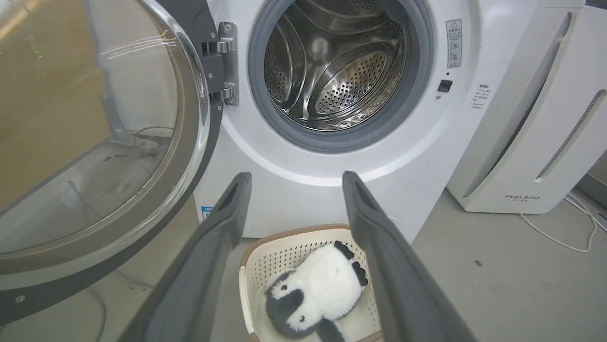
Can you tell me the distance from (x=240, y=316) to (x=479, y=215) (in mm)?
900

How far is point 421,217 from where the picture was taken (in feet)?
2.02

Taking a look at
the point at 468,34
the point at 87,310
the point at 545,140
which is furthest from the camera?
the point at 545,140

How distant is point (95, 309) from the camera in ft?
1.60

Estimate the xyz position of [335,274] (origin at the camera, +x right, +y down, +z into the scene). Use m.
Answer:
(0.071, 0.226, 0.477)

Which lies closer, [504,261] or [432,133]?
[432,133]

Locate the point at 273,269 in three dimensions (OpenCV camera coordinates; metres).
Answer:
(-0.065, 0.248, 0.548)

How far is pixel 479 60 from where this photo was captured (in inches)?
15.51

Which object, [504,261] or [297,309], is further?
[504,261]

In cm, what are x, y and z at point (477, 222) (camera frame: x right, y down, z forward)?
(65.2, 21.1, 82.8)

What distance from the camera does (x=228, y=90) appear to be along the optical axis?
41.2cm

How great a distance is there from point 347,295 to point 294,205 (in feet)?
0.75

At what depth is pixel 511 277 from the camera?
0.64 metres

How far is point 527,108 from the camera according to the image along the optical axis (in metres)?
0.64

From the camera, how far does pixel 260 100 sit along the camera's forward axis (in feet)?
1.48

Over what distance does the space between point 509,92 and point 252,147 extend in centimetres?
79.3

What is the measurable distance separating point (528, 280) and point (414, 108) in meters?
0.65

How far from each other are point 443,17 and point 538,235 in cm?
90.6

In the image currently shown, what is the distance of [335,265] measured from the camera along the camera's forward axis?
0.49 m

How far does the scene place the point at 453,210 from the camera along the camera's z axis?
0.88m

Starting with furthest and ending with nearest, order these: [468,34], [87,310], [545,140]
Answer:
[545,140], [87,310], [468,34]

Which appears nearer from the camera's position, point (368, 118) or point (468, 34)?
point (468, 34)

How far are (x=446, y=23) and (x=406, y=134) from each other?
0.21 metres
